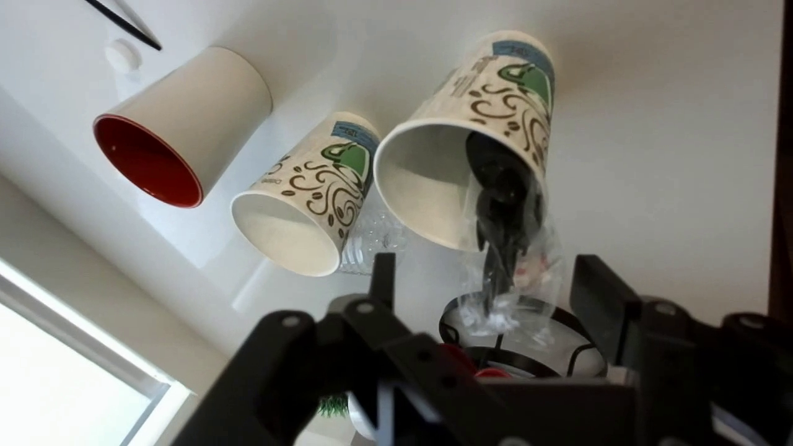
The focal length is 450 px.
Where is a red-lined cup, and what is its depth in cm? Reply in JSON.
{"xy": [186, 124], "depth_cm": 31.3}
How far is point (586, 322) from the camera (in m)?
0.154
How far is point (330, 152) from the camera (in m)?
0.327
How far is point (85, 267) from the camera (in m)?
0.848
